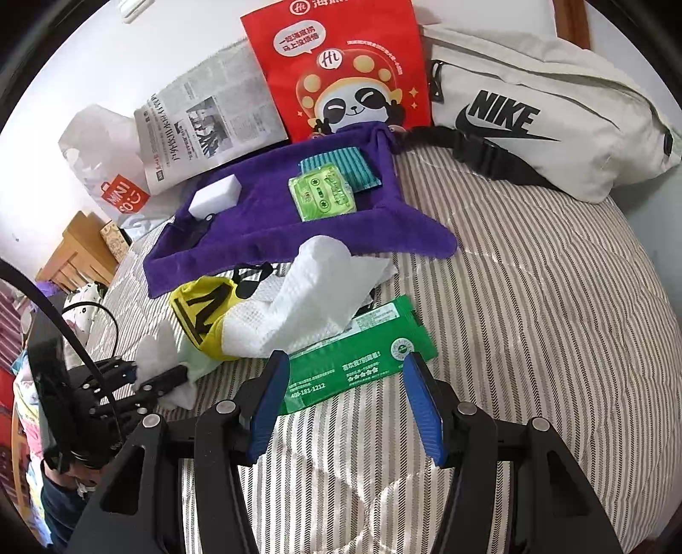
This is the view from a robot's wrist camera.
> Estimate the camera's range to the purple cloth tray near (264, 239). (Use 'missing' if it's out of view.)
24.8 centimetres.
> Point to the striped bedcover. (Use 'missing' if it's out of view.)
(533, 320)
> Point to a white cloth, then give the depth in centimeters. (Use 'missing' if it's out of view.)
(316, 307), 19.1 centimetres
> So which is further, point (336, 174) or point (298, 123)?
Point (298, 123).
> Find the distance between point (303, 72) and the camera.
27.7 centimetres.
